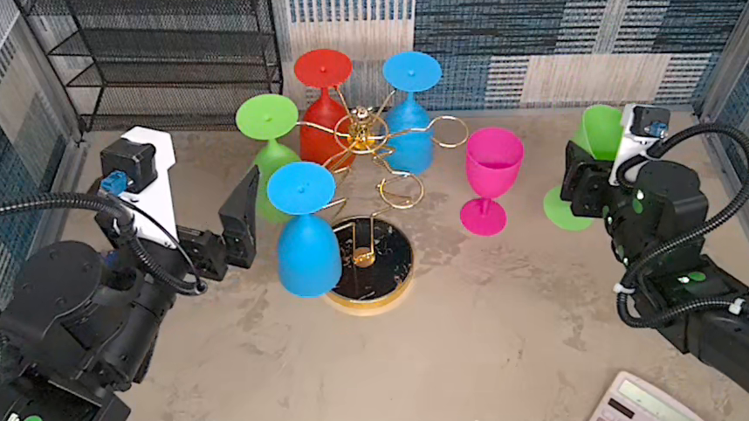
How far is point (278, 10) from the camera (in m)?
1.09
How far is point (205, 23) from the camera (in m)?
1.11
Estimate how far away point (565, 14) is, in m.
1.11
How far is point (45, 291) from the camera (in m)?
0.42
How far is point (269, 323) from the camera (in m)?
0.97
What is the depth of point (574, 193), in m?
0.77
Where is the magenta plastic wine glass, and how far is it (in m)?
(493, 157), 0.956 m
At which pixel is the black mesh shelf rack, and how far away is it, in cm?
(108, 15), 109.0 cm
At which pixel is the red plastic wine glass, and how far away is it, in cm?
(324, 134), 79.7 cm
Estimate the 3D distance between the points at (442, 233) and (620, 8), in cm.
48.3
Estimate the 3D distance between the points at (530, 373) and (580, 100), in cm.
56.7
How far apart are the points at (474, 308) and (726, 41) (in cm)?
65.7
